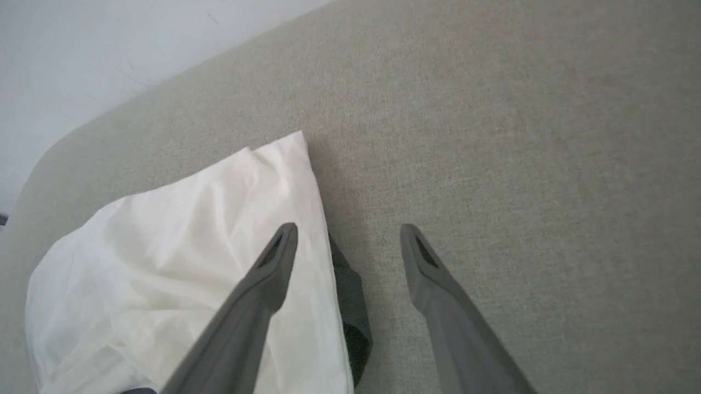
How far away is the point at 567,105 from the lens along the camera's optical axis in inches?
6.20

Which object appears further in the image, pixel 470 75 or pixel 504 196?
pixel 470 75

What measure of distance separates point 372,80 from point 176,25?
45.8 centimetres

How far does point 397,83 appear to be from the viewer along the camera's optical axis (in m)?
0.208

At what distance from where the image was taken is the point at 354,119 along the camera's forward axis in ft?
0.689

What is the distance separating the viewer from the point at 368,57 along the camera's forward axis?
0.234 m

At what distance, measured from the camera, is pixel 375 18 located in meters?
0.257

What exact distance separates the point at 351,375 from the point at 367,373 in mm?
15

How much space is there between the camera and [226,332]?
6.4 cm

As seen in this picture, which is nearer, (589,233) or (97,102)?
(589,233)

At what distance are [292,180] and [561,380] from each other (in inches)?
6.81

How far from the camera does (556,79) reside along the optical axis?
0.166 metres

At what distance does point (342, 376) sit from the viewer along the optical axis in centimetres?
13.2

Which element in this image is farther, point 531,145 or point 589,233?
point 531,145

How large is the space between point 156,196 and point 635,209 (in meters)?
0.329

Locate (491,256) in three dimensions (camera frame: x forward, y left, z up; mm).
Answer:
(143, -76, -33)

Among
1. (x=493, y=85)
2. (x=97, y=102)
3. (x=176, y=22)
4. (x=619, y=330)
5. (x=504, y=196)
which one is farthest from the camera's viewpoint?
(x=97, y=102)

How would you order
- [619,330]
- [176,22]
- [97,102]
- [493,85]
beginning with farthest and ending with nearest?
[97,102]
[176,22]
[493,85]
[619,330]

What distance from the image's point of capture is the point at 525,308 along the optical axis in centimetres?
13.0

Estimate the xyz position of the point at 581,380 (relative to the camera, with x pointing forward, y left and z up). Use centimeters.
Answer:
(11.2, -10.2, -8.1)

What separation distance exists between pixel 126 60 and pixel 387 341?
70.3 cm

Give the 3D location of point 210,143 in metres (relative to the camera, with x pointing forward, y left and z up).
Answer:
(0.265, 0.136, 0.052)
